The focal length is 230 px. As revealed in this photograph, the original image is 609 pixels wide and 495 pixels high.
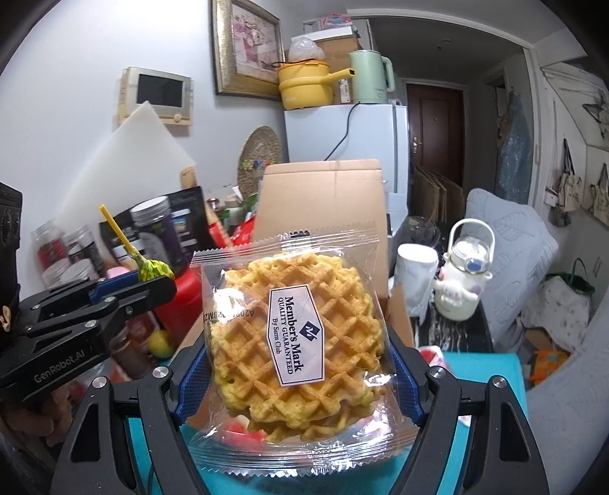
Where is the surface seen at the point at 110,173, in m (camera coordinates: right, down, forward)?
(-0.395, -0.181, 0.345)

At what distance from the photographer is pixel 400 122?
0.718 metres

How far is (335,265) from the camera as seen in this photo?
11.0cm

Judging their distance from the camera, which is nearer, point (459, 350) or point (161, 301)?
point (161, 301)

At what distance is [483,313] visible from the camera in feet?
1.265

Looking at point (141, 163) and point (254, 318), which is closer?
point (254, 318)

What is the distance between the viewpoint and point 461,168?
2812 millimetres

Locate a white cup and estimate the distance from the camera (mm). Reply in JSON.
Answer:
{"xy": [415, 274], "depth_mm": 373}

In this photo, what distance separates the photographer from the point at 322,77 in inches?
27.87

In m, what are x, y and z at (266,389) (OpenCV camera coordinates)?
(-0.013, 0.049, 0.079)

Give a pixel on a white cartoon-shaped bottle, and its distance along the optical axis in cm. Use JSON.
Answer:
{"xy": [463, 282], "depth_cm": 33.6}

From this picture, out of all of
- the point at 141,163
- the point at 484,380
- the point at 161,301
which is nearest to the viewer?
the point at 161,301

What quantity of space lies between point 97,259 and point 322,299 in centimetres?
39.2

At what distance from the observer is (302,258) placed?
0.359 feet

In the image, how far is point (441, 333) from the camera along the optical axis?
36.8 centimetres

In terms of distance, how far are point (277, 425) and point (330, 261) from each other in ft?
0.255

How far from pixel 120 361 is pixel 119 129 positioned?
464mm

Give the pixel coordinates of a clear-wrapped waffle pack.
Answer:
(297, 331)

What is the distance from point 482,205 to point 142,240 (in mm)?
856

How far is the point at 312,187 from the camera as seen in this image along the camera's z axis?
41.0cm
